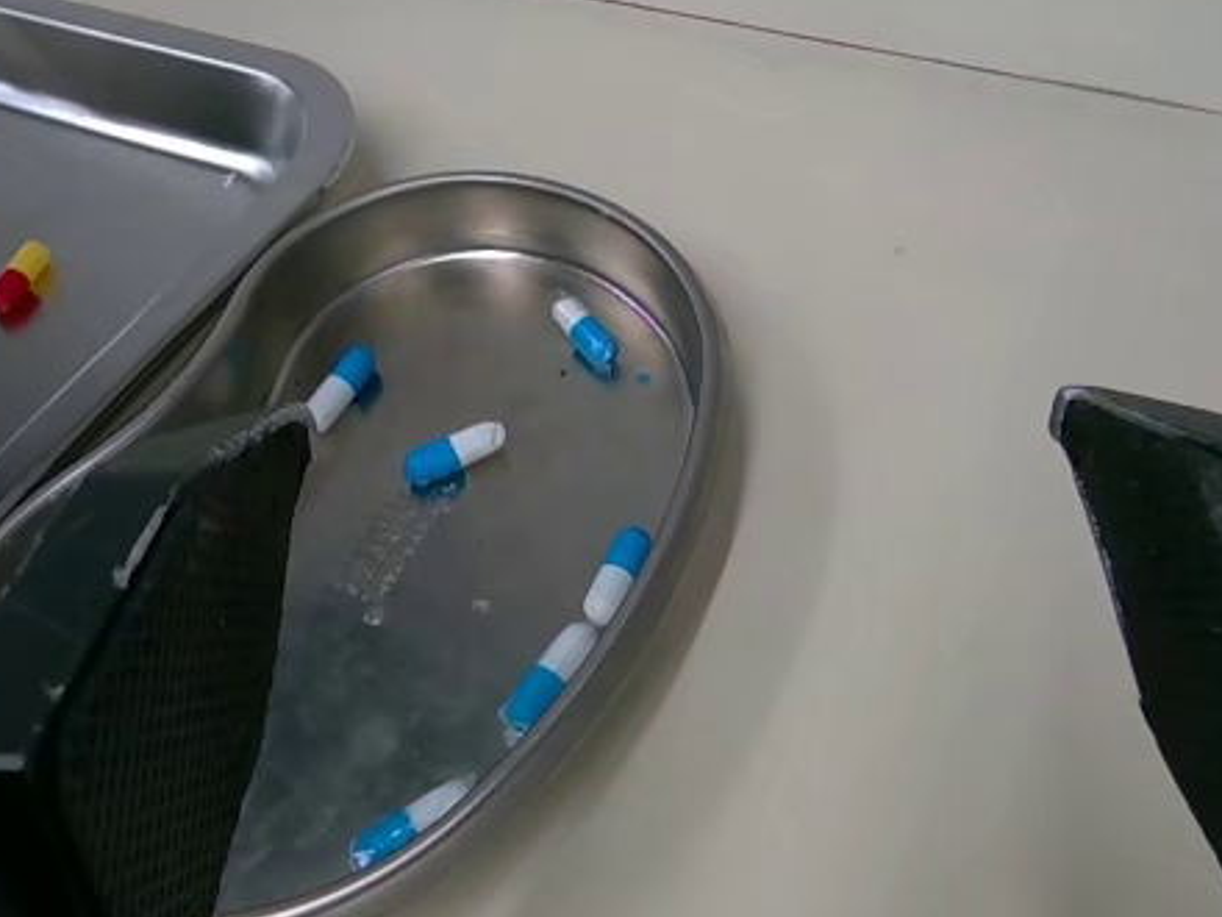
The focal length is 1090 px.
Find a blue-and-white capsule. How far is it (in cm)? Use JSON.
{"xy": [612, 598], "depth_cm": 19.6}
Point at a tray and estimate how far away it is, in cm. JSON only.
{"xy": [154, 151], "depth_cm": 31.4}
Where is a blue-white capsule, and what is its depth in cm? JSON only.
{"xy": [587, 332], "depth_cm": 23.9}
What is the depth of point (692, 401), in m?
0.221
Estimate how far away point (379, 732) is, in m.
0.187
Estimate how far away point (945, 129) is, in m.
0.286
